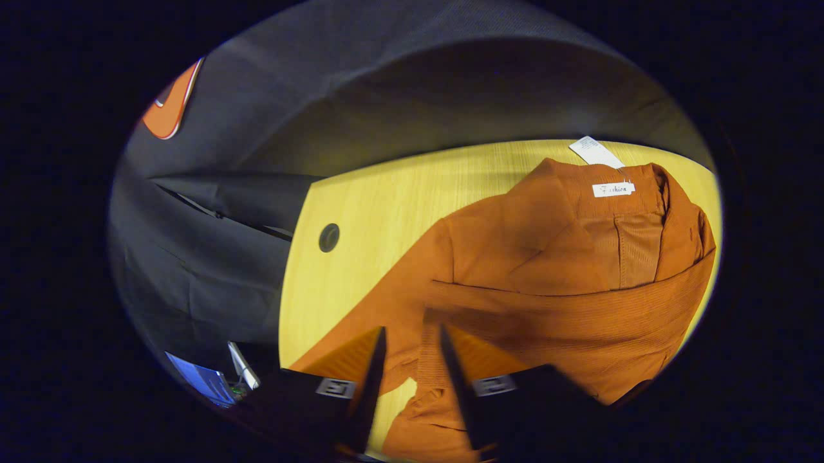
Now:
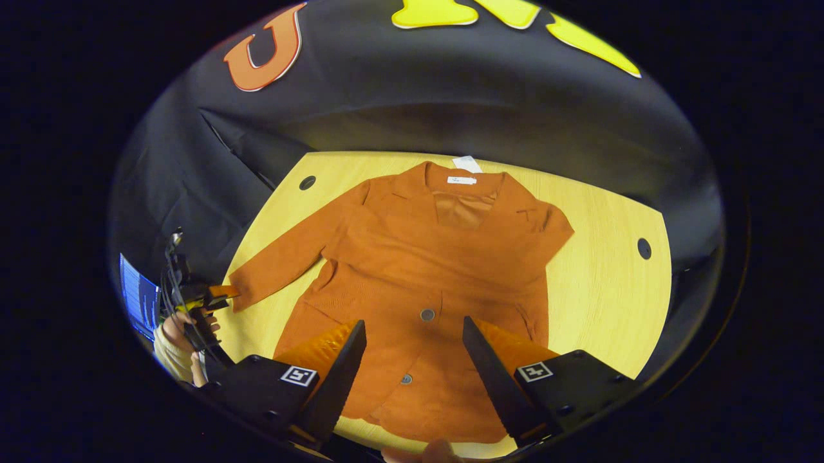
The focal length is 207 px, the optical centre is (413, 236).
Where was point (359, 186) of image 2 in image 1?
[428, 239]
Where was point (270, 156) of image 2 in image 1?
[266, 202]
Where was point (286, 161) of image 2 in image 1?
[289, 203]
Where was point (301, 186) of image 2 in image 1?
[322, 246]
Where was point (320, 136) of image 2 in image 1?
[314, 153]
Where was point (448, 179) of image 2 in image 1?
[594, 190]
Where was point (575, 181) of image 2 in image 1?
out of view
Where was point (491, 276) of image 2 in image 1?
out of view
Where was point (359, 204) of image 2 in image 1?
[446, 280]
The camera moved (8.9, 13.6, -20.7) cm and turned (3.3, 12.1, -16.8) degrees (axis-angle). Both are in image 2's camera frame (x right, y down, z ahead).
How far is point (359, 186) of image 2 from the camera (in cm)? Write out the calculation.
Match in image 1: (428, 239)
Lens distortion: too large to triangulate
Depth ≈ 44.0 cm
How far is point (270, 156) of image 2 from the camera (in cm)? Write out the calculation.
Match in image 1: (266, 202)
Lens distortion: too large to triangulate
Depth ≈ 58.8 cm
